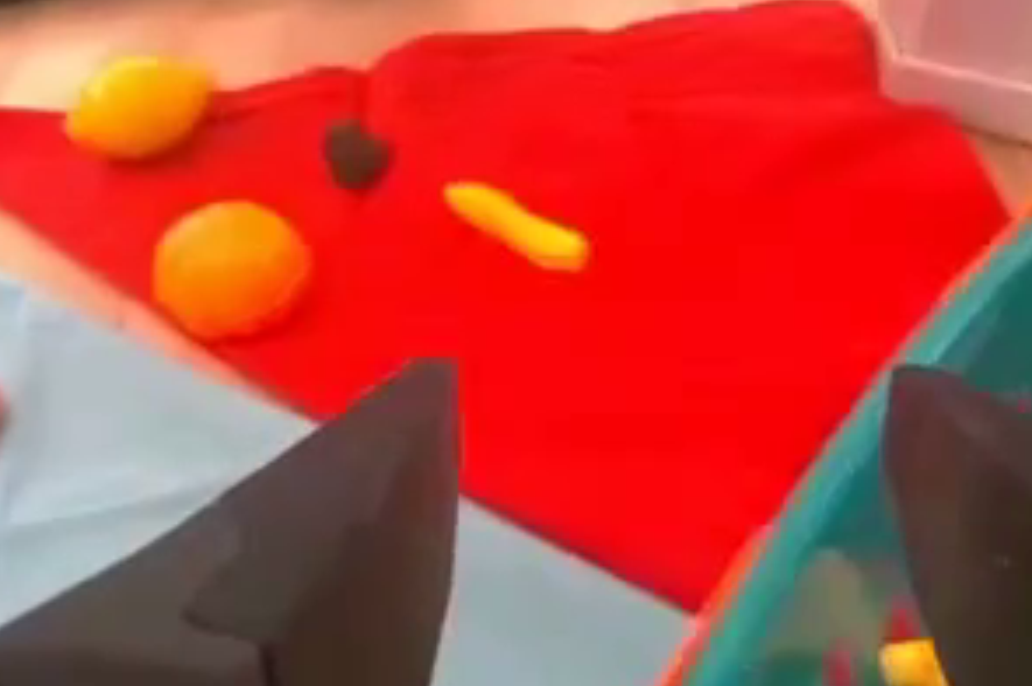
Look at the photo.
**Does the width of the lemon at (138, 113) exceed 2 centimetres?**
yep

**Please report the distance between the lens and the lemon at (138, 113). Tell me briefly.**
Roughly 47 centimetres from the viewpoint.

